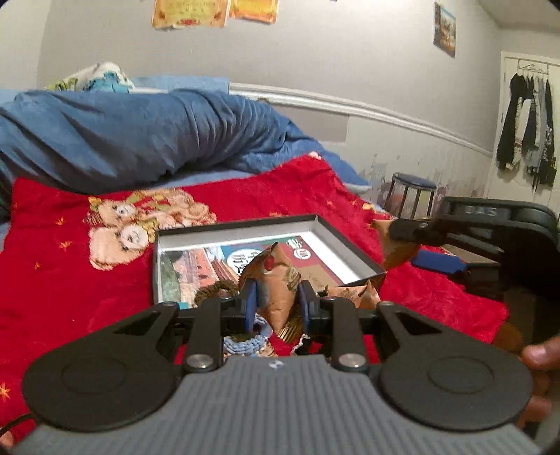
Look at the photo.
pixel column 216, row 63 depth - 109 centimeters
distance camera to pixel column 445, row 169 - 188 centimeters
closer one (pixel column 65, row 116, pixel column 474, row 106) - Pixel column 65, row 116
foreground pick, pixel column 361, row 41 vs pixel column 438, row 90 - Pixel column 361, row 41
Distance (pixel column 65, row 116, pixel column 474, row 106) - 282 centimeters
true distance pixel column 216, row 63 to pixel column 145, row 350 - 135 centimeters
